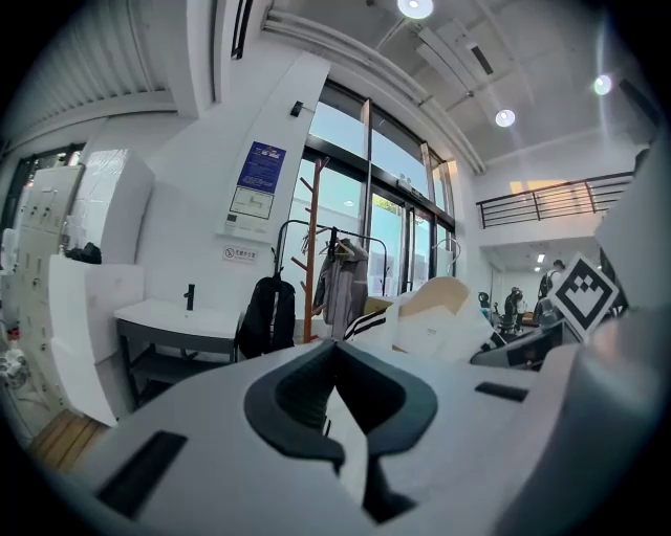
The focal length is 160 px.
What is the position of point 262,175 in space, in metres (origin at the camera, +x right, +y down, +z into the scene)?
(-0.582, -0.728, 1.121)

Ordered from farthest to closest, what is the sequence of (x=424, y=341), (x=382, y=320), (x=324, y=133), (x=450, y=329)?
(x=324, y=133) → (x=382, y=320) → (x=424, y=341) → (x=450, y=329)

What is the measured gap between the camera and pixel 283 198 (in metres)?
1.203

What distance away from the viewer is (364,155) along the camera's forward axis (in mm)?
2045

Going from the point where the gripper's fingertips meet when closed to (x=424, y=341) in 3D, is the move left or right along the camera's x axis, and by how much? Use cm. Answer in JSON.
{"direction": "right", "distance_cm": 14.3}

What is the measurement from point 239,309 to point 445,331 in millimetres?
1248

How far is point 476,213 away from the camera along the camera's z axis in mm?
3732

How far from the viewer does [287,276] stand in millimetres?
1509

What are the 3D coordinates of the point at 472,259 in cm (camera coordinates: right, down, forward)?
(348.8, -14.5, 327.1)

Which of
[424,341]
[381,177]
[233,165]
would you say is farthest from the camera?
[381,177]

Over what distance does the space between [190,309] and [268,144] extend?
1.449 meters

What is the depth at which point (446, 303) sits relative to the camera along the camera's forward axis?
0.221m

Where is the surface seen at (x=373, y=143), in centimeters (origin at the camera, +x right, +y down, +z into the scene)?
(65.9, -203.7, 224.2)

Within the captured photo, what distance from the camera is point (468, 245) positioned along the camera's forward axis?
315.3 cm

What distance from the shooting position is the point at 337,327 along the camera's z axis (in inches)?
51.56

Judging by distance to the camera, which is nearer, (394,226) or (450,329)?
(450,329)

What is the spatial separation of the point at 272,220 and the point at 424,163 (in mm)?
3827

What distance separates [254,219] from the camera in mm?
1096

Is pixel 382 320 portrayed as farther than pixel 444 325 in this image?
Yes

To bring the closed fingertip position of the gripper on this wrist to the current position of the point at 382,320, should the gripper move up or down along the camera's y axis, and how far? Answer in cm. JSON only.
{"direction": "down", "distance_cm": 6.4}

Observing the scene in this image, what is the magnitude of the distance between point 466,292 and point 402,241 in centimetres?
237.2

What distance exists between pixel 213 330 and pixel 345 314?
37.39 inches

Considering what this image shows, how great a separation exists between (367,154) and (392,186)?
0.618 metres

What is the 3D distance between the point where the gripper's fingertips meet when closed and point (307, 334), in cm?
65.6

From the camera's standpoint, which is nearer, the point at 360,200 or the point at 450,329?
the point at 450,329

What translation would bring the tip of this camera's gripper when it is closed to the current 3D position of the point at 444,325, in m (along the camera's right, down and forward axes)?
(0.167, 0.043, 0.105)

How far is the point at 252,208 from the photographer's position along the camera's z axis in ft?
3.572
